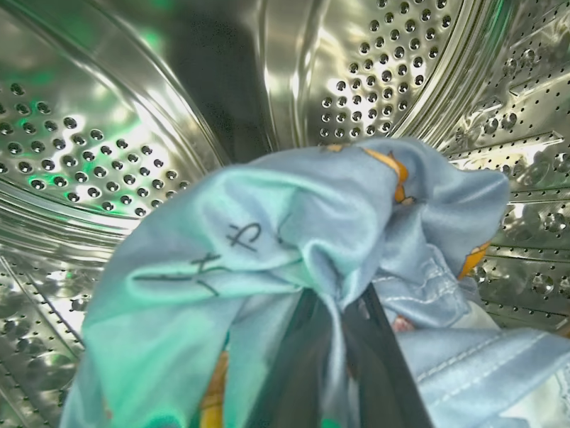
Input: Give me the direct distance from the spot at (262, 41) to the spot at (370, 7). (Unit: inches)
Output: 3.6 in
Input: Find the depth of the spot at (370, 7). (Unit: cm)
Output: 26.7 cm
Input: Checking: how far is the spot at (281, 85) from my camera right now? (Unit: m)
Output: 0.292 m
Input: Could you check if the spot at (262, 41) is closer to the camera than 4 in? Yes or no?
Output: No
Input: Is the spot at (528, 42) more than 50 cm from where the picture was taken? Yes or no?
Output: No
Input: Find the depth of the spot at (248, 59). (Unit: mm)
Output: 272 mm
